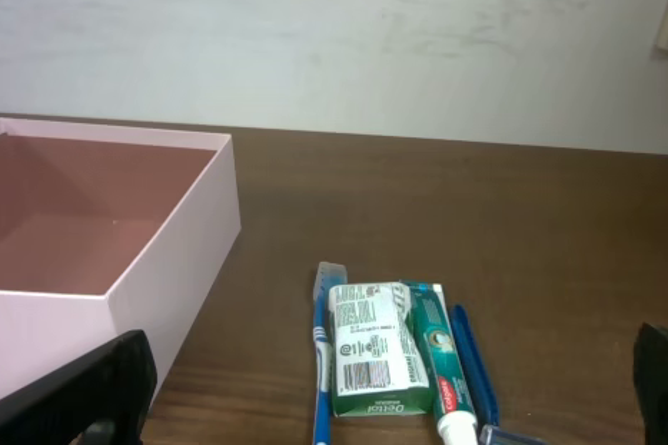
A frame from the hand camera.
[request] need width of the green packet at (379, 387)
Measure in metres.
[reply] Around 0.048 metres.
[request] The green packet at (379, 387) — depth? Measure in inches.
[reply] Around 9.9 inches.
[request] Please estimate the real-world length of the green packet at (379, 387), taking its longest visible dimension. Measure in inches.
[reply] Around 3.3 inches.
